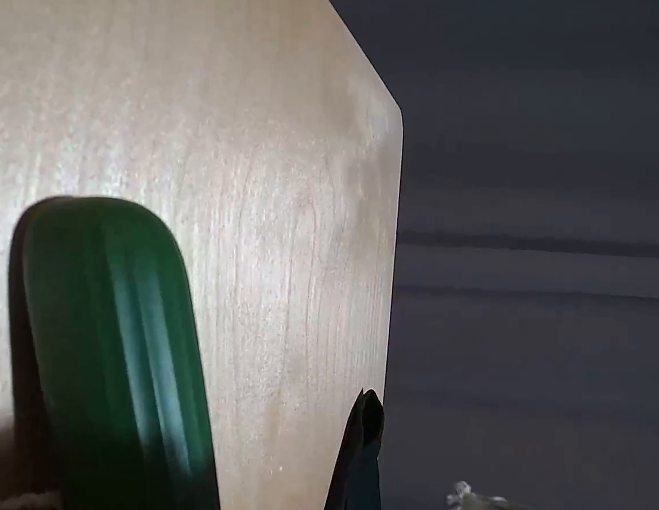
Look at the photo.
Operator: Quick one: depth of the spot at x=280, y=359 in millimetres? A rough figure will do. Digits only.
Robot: 215
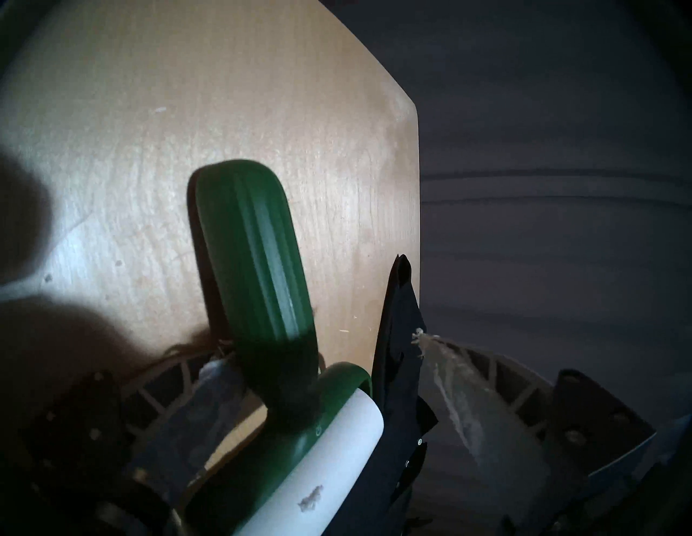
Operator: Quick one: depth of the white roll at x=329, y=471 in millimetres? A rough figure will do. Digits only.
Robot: 101
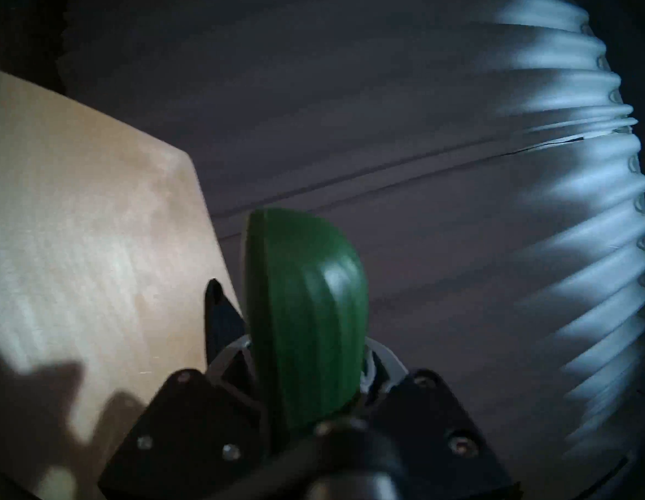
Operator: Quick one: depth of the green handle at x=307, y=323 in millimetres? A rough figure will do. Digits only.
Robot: 66
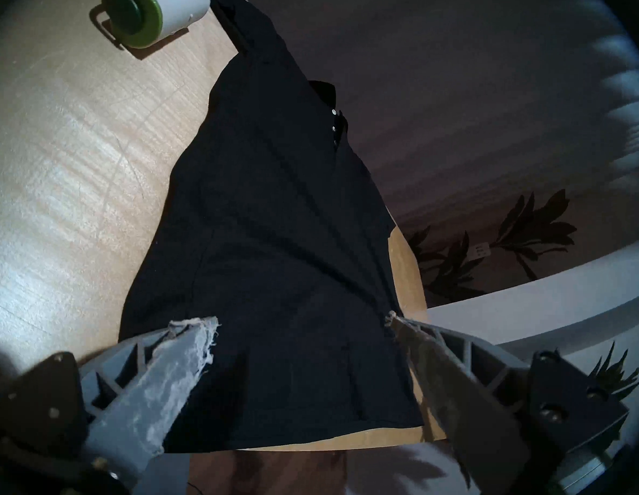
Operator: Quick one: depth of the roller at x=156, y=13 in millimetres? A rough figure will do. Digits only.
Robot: 137
